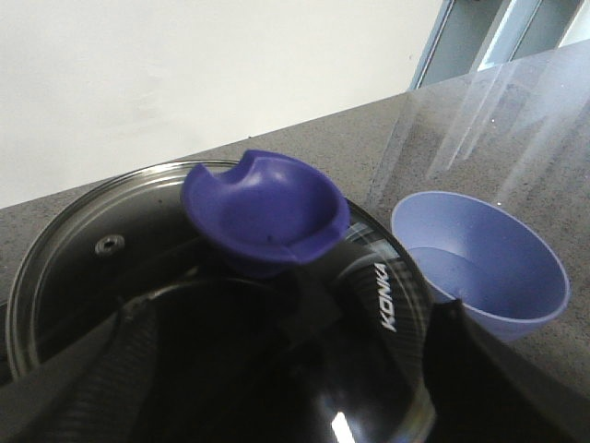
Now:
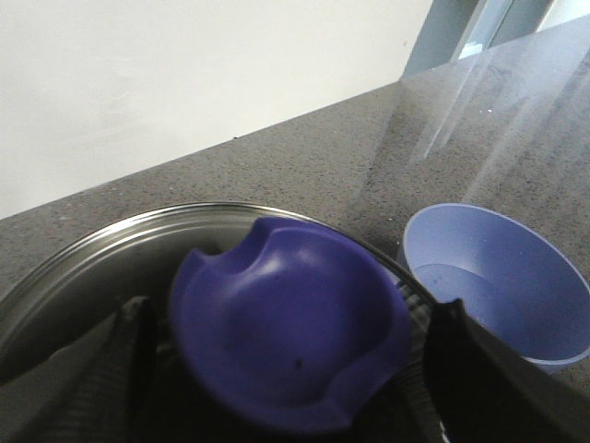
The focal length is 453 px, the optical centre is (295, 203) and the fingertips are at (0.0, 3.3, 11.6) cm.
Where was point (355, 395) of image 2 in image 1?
[304, 254]
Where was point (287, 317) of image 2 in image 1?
[263, 213]
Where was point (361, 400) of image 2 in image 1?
[308, 257]
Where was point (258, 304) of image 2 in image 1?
[243, 204]
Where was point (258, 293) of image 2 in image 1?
[244, 199]
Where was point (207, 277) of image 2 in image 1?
[209, 180]
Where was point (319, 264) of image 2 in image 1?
[290, 184]
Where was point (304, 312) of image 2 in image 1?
[276, 212]
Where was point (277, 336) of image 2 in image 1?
[255, 223]
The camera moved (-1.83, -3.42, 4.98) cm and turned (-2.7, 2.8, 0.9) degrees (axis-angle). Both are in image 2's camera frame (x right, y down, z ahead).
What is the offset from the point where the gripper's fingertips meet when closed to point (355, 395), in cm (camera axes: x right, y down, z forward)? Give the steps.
Same point in image 1: (304, 254)
Lens distortion: small
Without the rotation = (304, 254) rotated by (2.7, -2.8, -0.9) degrees = (282, 233)
Disparity in y = 233 - 395 = -162 px
Pixels from centre = 233 - 203 = 30 px
Depth = (focal length * move down - pixels from centre * move ahead) / disparity = (453 * (-3.42) - 30 * 4.98) / (-162) = (-1549.26 - 149.4) / (-162) = -1698.66 / (-162) = 10.5 cm
Right of the camera = (x - centre x) * depth / focal length = (355 - 295) * 10.5 / 453 = 1.4 cm
Down from the camera = (y - centre y) * depth / focal length = (395 - 203) * 10.5 / 453 = 4.5 cm
From the fingertips = (right, down, depth) - fingertips = (1.4, 4.5, 10.5) - (0.0, 3.3, 11.6) = (1.4, 1.2, -1.1) cm
Is that point where the fingertips would close? yes
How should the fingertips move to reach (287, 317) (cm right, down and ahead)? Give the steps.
Same point in image 1: (263, 213)
Lens distortion: small
Without the rotation = (263, 213) rotated by (2.7, -2.8, -0.9) degrees = (241, 192)
Disparity in y = 192 - 317 = -125 px
Pixels from centre = 192 - 203 = -11 px
Depth = (focal length * move down - pixels from centre * move ahead) / disparity = (453 * (-3.42) - (-11) * 4.98) / (-125) = (-1549.26 - (-54.78)) / (-125) = -1494.48 / (-125) = 12.0 cm
Right of the camera = (x - centre x) * depth / focal length = (287 - 295) * 12.0 / 453 = -0.2 cm
Down from the camera = (y - centre y) * depth / focal length = (317 - 203) * 12.0 / 453 = 3.0 cm
From the fingertips = (right, down, depth) - fingertips = (-0.2, 3.0, 12.0) - (0.0, 3.3, 11.6) = (-0.2, -0.3, 0.4) cm
Is that point where the fingertips would close? yes
